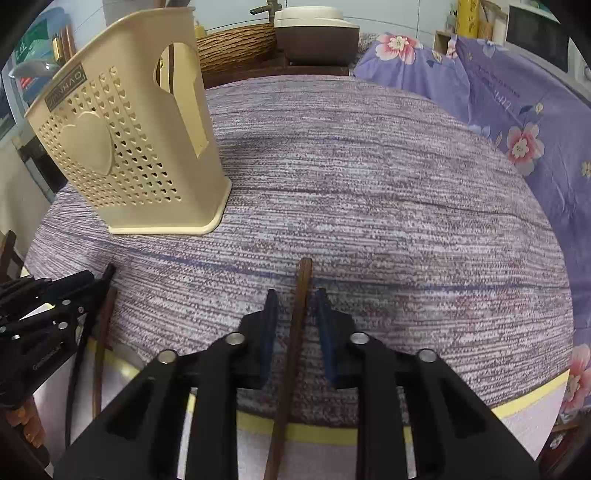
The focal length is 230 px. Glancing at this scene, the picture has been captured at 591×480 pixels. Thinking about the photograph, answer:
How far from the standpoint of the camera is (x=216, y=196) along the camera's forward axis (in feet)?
0.53

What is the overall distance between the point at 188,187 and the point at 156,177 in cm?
2.3

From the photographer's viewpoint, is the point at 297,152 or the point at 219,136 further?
the point at 219,136

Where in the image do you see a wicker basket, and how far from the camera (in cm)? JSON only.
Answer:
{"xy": [236, 48], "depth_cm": 47.2}

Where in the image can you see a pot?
[314,37]

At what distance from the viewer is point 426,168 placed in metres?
0.19

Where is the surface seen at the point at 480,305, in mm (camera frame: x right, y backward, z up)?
(122, -109, -44)

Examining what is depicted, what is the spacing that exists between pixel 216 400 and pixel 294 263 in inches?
3.98

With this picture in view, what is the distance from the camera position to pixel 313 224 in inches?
6.28

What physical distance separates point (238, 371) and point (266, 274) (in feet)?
0.26

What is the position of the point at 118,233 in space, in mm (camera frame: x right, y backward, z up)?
(-170, -168, 5)

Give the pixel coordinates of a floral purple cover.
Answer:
[517,110]

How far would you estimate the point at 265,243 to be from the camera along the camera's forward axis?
0.503 ft

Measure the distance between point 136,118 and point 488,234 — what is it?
25.2cm

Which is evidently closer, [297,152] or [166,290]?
[166,290]

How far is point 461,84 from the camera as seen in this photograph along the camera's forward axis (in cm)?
44.3

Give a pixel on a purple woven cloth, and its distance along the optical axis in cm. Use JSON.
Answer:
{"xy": [369, 184], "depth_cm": 18.0}

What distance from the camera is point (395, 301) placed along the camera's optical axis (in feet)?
0.40

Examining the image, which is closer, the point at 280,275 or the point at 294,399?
the point at 294,399

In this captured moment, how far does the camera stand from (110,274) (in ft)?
0.46

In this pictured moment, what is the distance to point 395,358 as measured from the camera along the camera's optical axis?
6.3cm
